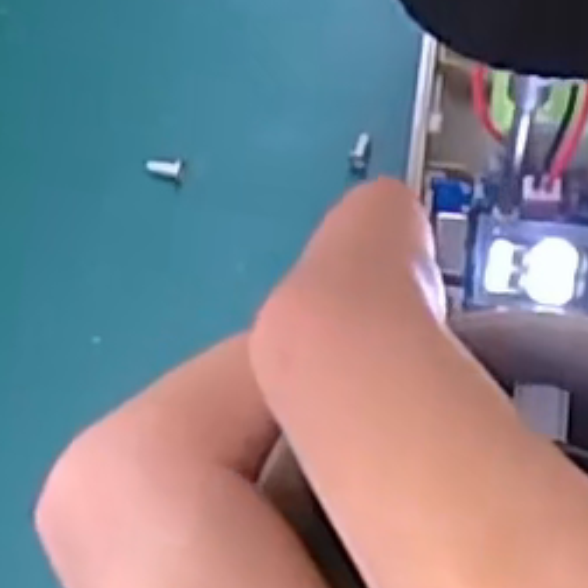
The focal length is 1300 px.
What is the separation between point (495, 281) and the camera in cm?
15.2

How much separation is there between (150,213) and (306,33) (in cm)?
4.1

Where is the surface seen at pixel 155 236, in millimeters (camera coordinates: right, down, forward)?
(-21, -9, 201)

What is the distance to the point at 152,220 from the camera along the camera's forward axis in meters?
0.202

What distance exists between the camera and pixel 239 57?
0.214 m

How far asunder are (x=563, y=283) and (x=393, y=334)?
4.6 cm

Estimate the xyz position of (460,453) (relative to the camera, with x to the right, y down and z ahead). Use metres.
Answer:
(0.014, 0.013, 0.106)

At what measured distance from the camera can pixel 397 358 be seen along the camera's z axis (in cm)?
11.1

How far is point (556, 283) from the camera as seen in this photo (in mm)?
151

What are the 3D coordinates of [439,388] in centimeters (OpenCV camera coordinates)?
(1.2, 0.8, 11.0)

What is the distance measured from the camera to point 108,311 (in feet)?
0.648

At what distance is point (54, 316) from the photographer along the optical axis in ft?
0.650

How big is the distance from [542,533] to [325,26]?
132 millimetres

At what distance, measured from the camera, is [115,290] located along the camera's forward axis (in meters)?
0.199

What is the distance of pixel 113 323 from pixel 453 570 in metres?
0.107

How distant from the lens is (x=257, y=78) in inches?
8.36
